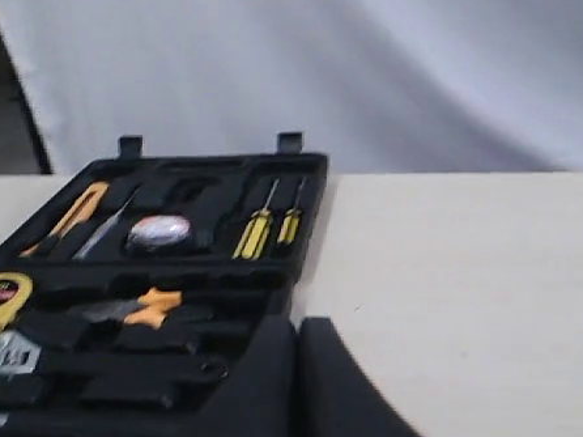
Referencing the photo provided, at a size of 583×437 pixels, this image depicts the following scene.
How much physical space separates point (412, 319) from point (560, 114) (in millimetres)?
494

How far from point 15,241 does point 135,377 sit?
264 millimetres

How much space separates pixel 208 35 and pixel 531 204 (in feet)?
1.331

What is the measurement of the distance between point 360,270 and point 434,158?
1.098 feet

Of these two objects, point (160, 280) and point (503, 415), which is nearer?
point (503, 415)

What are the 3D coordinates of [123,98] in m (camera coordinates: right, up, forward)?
(-0.208, 0.148, 0.791)

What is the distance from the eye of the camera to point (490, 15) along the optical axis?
777mm

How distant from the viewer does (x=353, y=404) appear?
8.5 cm

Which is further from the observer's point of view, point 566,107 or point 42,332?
point 566,107

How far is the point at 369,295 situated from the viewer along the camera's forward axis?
0.508 meters

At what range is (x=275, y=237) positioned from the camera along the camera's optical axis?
22.85 inches

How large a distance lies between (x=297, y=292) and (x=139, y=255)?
5.64 inches

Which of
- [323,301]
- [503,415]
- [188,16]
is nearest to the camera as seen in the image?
[503,415]

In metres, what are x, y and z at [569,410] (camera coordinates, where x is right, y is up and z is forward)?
(0.163, -0.113, 0.389)

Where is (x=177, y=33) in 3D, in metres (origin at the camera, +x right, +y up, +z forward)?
(-0.135, 0.218, 0.753)

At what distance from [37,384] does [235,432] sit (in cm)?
37.4

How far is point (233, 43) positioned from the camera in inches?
29.82

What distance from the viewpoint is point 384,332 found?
46.5 centimetres

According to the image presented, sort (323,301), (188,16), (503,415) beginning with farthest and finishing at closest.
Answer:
(188,16) > (323,301) > (503,415)

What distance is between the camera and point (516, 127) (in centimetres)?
82.2

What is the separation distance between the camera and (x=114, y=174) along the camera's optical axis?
29.55 inches

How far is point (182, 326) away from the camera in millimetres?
453

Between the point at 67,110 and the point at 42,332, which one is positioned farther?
the point at 67,110
